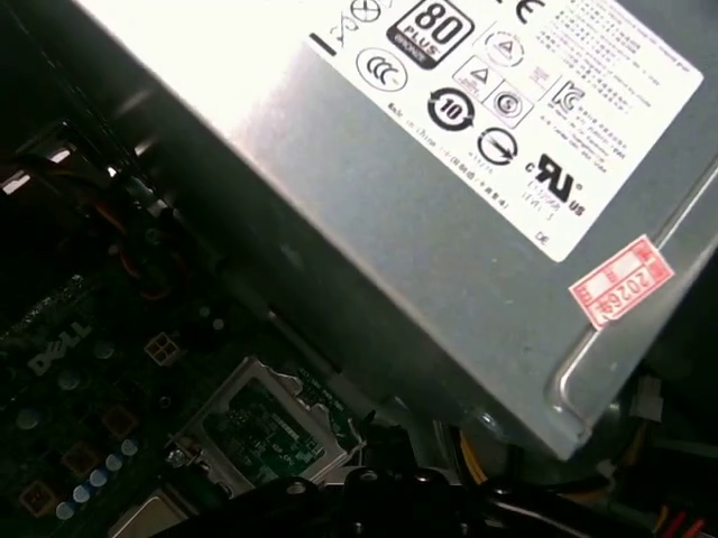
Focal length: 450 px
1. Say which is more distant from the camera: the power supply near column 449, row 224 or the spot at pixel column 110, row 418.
The spot at pixel column 110, row 418, I'd say.
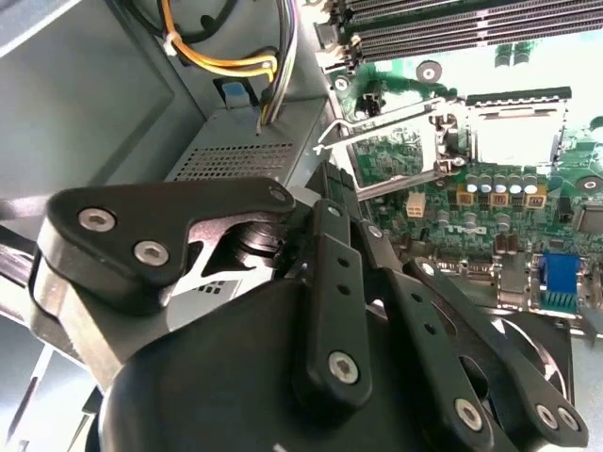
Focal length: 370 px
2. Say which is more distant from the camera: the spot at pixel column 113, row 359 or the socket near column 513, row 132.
The socket near column 513, row 132, I'd say.
